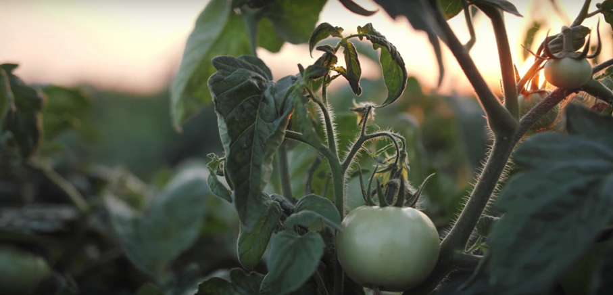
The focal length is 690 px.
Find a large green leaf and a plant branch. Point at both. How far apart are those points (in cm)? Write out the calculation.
Large green leaf: at (251, 143), depth ≈ 36.6 cm
Plant branch: at (503, 59), depth ≈ 37.6 cm
Offset in the image plane ≈ 14.4 cm
Depth offset = 37.6 − 36.6 = 1.0 cm
Straight-line distance = √(offset in the image plane² + depth offset²) = √(14.4² + 1.0²) = 14.4 cm
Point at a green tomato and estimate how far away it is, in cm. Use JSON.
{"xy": [387, 247], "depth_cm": 35.7}
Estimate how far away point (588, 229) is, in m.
0.295
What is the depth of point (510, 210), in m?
0.316
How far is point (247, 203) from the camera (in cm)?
35.1
